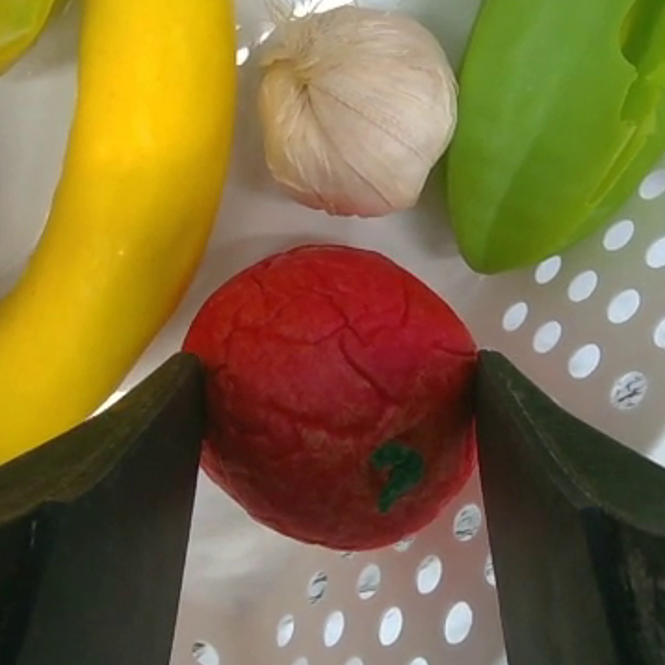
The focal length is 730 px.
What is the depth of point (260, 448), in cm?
13.1
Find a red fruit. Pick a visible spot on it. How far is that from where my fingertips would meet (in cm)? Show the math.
Where the fingertips would meet: at (342, 369), depth: about 14.9 cm
Red fruit: at (340, 366), depth: about 13.0 cm
Ahead = object depth - fingertip depth = 13.0 - 14.9 = -1.9 cm
Right of the fingertips: about 0.0 cm
Down from the fingertips: about -0.3 cm
Total distance = sqrt(ahead^2 + right^2 + down^2) = sqrt((-1.9)^2 + 0.0^2 + (-0.3)^2) = 1.9 cm
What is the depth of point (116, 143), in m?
0.14
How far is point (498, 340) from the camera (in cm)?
18.8
